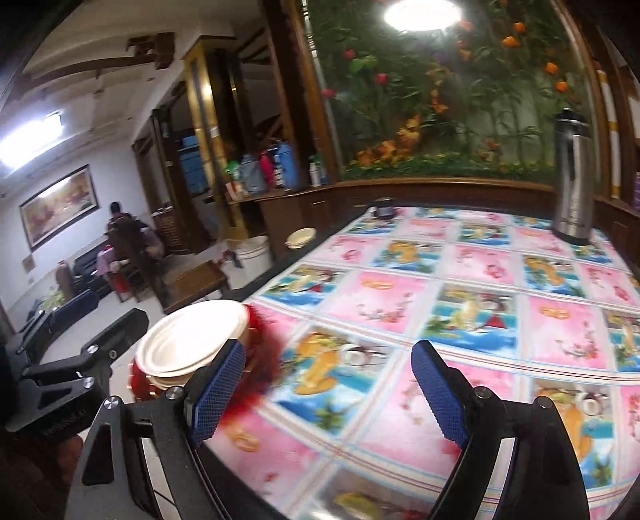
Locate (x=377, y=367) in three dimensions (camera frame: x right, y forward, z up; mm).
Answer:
(56, 255, -101)

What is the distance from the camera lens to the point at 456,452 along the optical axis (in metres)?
0.144

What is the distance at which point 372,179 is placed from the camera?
1453mm

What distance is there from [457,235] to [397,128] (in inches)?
42.23

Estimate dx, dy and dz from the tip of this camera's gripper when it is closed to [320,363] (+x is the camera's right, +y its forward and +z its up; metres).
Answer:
(-0.008, 0.148, -0.067)

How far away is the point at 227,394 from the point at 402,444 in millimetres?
163

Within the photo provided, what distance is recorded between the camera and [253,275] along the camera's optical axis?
2109mm

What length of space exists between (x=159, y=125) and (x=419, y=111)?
3.719 m

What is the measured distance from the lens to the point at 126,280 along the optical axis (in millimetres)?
2420

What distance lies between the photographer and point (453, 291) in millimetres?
338

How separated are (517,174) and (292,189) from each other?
1.504 meters

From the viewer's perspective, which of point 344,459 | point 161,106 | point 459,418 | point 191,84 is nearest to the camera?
point 459,418

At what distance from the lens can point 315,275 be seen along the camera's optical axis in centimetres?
47.2

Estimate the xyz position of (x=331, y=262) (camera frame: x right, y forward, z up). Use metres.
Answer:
(0.011, 0.505, 0.026)

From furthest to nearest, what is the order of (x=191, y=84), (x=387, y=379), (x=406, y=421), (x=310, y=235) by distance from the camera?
(x=191, y=84) > (x=310, y=235) > (x=387, y=379) > (x=406, y=421)

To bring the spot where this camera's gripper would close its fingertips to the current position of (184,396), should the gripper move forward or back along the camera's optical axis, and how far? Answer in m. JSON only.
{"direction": "back", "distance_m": 0.061}

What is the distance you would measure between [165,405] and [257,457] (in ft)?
0.553

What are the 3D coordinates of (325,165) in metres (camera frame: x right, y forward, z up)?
(-0.009, 1.551, 0.737)

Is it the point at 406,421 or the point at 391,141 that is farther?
the point at 391,141

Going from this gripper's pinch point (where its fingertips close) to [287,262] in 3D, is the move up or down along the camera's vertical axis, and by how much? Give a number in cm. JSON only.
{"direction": "up", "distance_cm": 6.5}

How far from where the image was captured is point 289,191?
1652 millimetres

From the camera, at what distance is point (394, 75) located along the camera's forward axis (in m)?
1.033

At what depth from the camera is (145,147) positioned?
3.295m

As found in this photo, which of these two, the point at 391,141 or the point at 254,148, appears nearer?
the point at 391,141

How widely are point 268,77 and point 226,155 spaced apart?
2.856 meters

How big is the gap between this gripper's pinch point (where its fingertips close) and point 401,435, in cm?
13.1

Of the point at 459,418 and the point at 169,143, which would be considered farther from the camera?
the point at 169,143
